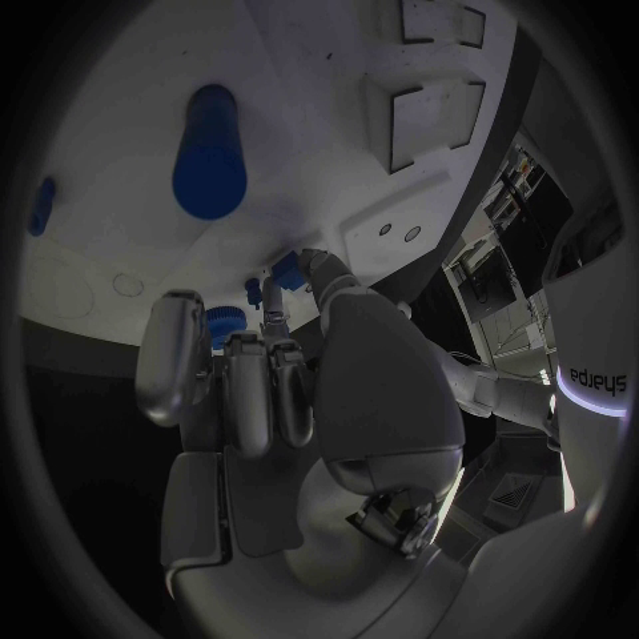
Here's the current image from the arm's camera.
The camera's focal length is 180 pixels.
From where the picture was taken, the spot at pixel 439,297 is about 129 cm away.
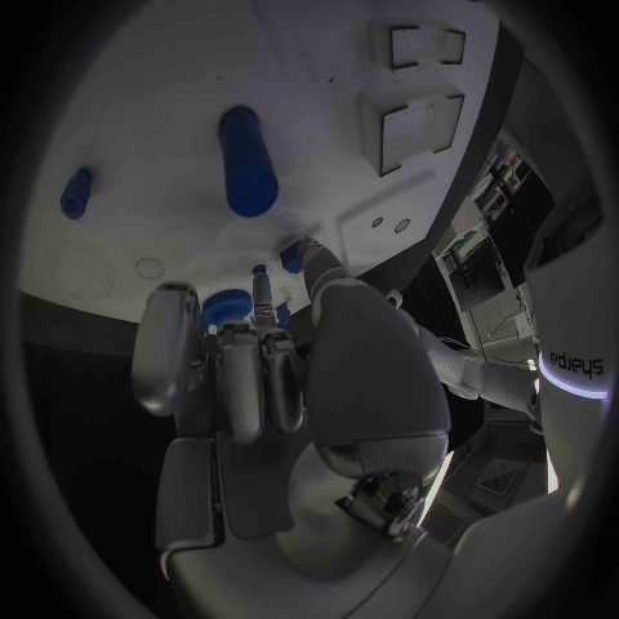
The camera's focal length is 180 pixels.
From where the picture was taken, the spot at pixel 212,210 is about 8 cm away.
